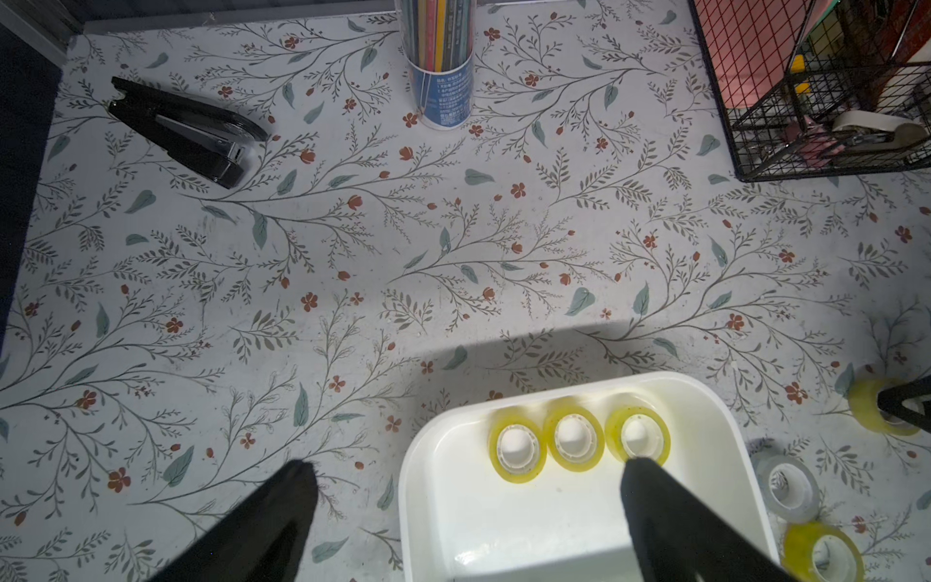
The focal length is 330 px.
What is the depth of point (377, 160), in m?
0.354
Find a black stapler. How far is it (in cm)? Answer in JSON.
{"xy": [201, 134], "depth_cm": 33.3}
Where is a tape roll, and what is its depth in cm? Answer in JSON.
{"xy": [635, 427], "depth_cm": 29.1}
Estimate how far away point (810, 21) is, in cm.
27.7
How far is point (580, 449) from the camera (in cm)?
28.7
